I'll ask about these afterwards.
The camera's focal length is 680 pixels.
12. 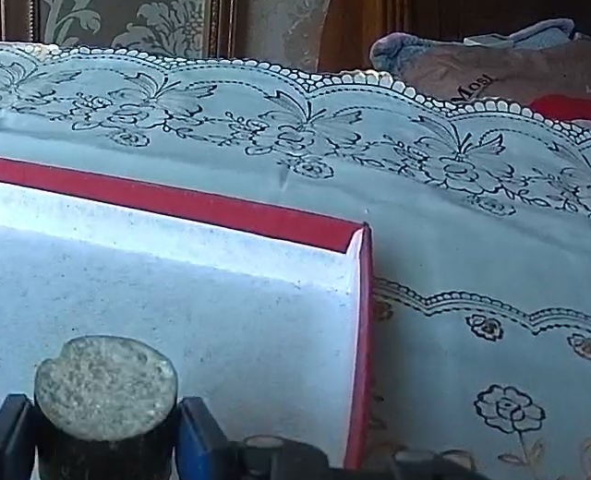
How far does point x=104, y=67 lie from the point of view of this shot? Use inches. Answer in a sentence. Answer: The distance from the camera to point x=104, y=67 comes out to 22.7in.
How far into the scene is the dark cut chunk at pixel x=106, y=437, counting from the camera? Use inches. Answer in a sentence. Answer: The estimated depth of the dark cut chunk at pixel x=106, y=437 from the camera is 4.8in.
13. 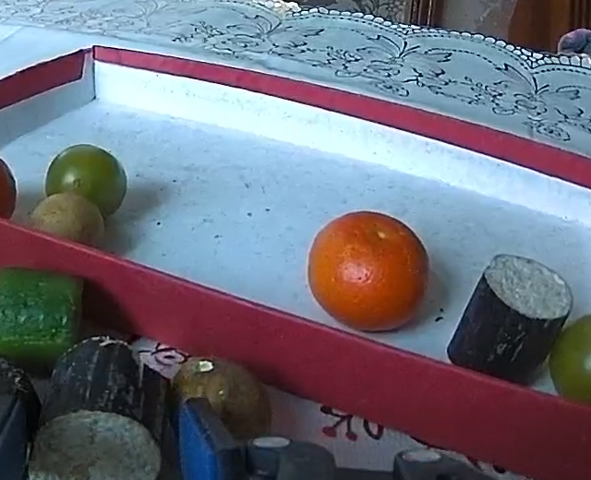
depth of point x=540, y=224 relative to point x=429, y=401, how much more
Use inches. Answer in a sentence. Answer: Seen from the camera, point x=540, y=224 lies further off than point x=429, y=401 by about 5.4in.
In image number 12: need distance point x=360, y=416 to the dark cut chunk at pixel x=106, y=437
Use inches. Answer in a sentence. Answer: The distance of point x=360, y=416 from the dark cut chunk at pixel x=106, y=437 is about 3.7in.
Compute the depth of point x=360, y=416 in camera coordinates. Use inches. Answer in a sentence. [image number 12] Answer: From where the picture was taken, point x=360, y=416 is about 7.7in away.
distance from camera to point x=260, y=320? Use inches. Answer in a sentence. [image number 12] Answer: The image puts point x=260, y=320 at a depth of 11.1in.
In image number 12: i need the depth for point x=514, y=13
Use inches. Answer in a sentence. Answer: Point x=514, y=13 appears at a camera distance of 56.4in.
